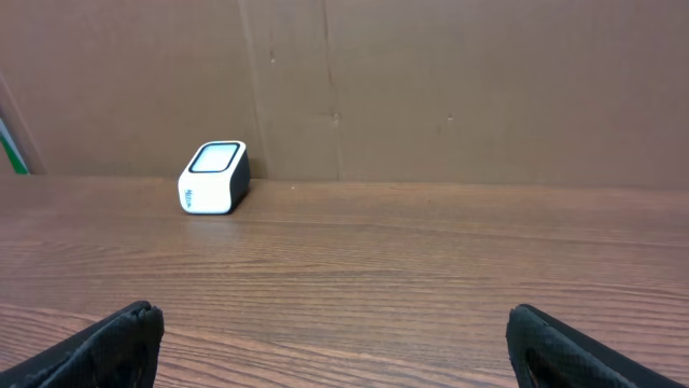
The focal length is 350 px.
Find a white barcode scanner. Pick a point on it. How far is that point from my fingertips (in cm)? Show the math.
Where the fingertips would meet: pixel (340, 320), depth: about 9.5 cm
White barcode scanner: pixel (213, 178), depth: about 55.0 cm
Ahead = object depth - fingertip depth = 55.0 - 9.5 = 45.5 cm
Right of the fingertips: about -20.1 cm
Down from the fingertips: about -5.7 cm
Total distance = sqrt(ahead^2 + right^2 + down^2) = sqrt(45.5^2 + (-20.1)^2 + (-5.7)^2) = 50.1 cm
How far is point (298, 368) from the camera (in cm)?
29.6
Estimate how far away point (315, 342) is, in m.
0.320
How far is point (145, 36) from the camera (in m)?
0.640
